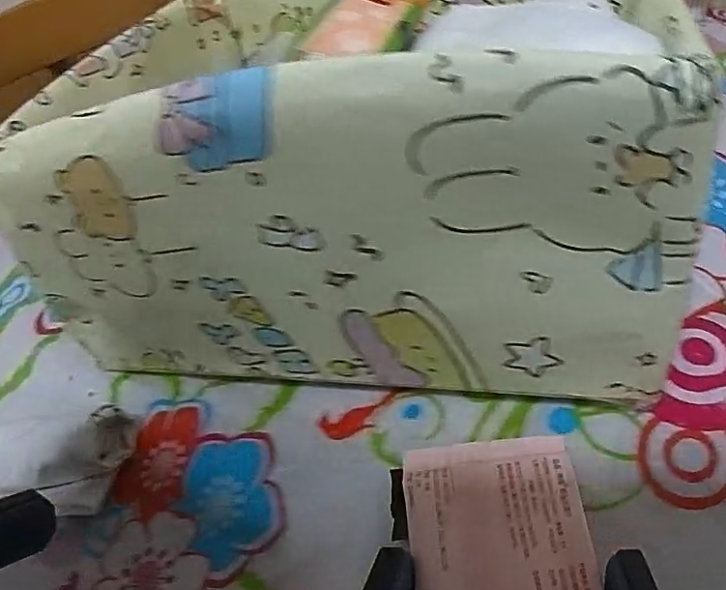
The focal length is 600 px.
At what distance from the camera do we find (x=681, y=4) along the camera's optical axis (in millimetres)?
120

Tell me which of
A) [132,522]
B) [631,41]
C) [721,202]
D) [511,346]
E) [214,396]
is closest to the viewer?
[631,41]

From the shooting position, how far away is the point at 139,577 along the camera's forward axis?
0.478 ft

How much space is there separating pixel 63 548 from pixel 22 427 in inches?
1.68

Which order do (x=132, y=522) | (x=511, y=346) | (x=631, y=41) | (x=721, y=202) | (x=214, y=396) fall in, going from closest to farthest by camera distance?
(x=631, y=41)
(x=511, y=346)
(x=132, y=522)
(x=214, y=396)
(x=721, y=202)

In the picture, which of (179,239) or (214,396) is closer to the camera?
(179,239)

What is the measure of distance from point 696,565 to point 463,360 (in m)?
0.08

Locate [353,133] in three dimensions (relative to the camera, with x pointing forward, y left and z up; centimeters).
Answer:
(11.1, 0.3, 3.1)

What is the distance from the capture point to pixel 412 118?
0.347ft

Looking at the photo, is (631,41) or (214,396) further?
(214,396)

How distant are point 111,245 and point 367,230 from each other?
7.1 cm

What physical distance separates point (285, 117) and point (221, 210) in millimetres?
30

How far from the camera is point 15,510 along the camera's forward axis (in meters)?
0.14

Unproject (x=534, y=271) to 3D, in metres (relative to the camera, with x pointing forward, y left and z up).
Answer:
(0.122, -0.035, 0.005)

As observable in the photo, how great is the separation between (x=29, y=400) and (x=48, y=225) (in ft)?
0.34

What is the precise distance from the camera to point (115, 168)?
129 millimetres

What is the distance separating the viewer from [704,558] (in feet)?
0.37

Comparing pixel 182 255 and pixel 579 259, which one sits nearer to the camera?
pixel 579 259

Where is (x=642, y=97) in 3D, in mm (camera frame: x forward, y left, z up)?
(90, -45, 36)

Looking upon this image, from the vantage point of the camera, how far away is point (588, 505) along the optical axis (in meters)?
0.13

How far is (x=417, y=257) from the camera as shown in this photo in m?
0.13

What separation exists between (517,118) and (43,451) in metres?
0.16

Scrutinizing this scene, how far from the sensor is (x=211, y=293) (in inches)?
6.07
